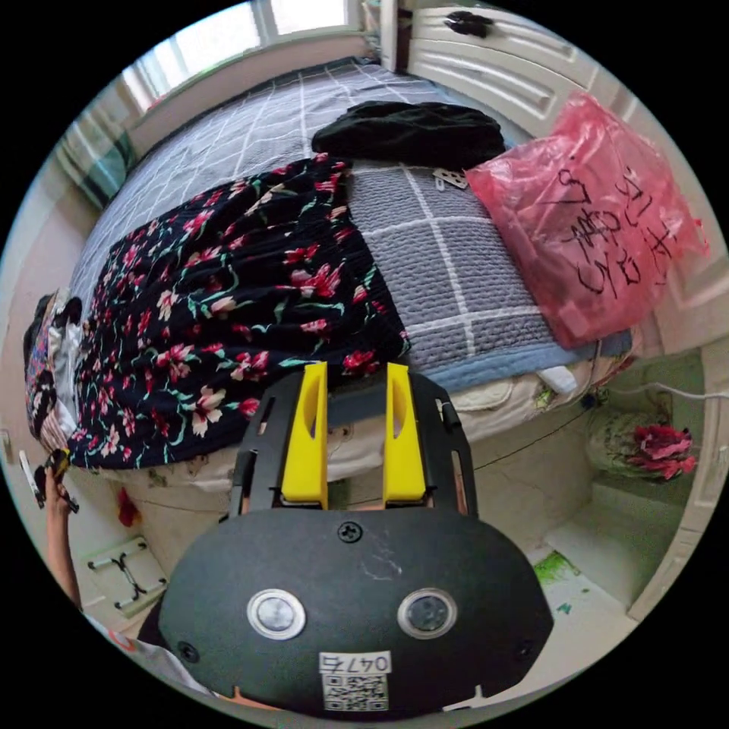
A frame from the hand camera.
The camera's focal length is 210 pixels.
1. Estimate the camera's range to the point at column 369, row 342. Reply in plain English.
The depth of the point at column 369, row 342 is 22.7 cm.
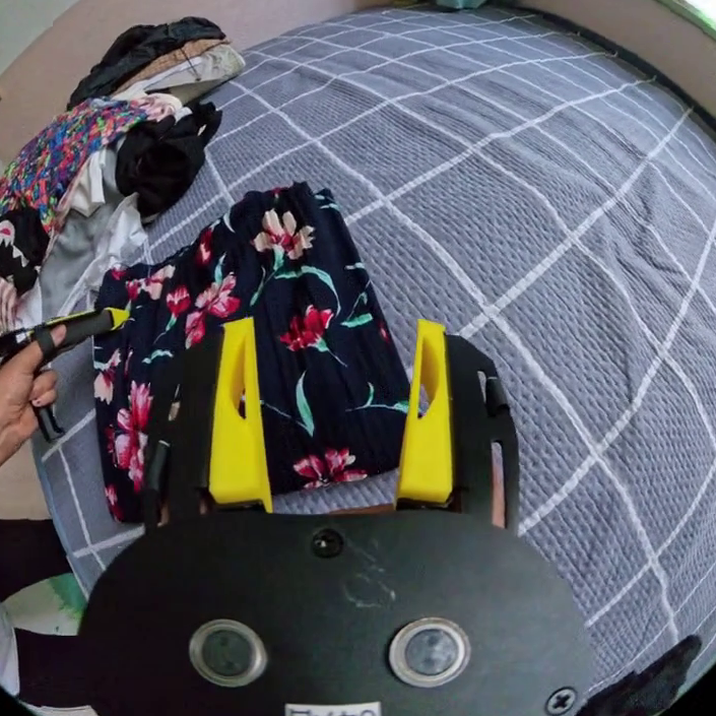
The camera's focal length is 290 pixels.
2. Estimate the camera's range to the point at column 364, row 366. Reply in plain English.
The depth of the point at column 364, row 366 is 25.2 cm.
